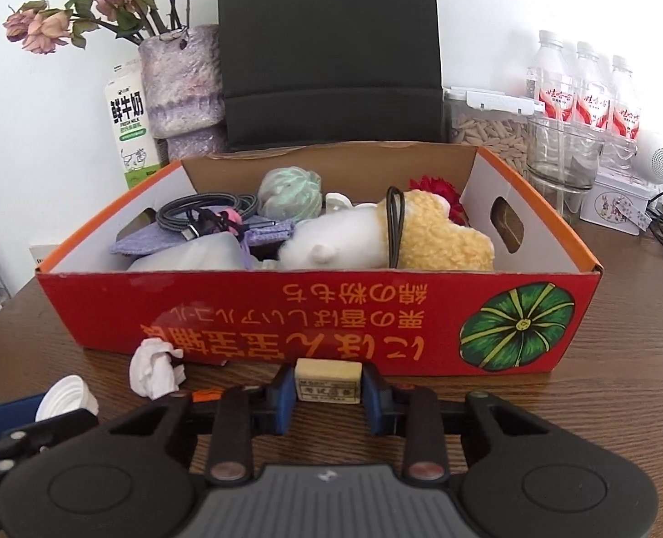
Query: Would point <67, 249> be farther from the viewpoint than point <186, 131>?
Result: No.
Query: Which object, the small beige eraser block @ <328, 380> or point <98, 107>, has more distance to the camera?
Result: Point <98, 107>.
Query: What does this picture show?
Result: A black two-jawed gripper is holding a small block in front of a red box of assorted items on a wooden table.
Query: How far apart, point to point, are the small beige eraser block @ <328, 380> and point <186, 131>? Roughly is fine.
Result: ~383 mm.
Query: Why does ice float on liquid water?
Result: Ice is less dense than liquid water because water expands as it freezes.
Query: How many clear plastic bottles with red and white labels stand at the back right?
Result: Three
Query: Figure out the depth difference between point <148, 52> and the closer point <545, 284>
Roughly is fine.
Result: ~202 mm.
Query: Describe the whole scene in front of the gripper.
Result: A red cardboard box with orange edging and upside-down Japanese text sits on a dark wooden table, filled with soft items and a coiled black cable. In front of it, a black gripper holds a small beige block, with a crumpled white tissue and a white cap nearby. Behind the box are flowers in a textured container, a milk carton, a black panel and some clear plastic bottles.
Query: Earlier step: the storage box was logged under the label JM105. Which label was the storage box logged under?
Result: JM105
